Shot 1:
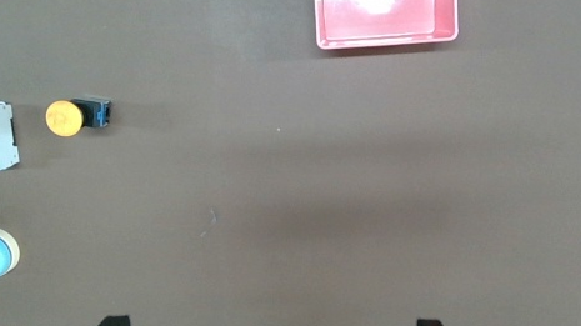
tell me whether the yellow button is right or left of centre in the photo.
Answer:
left
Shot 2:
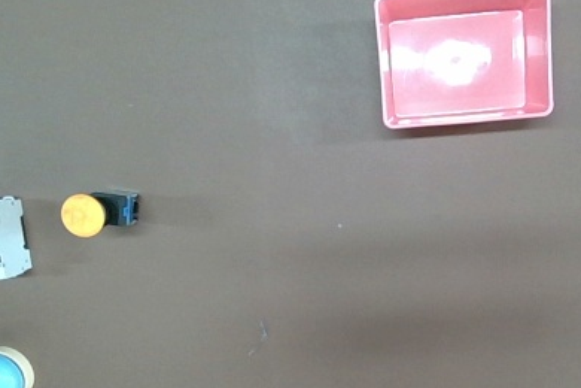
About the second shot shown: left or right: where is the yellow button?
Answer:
left
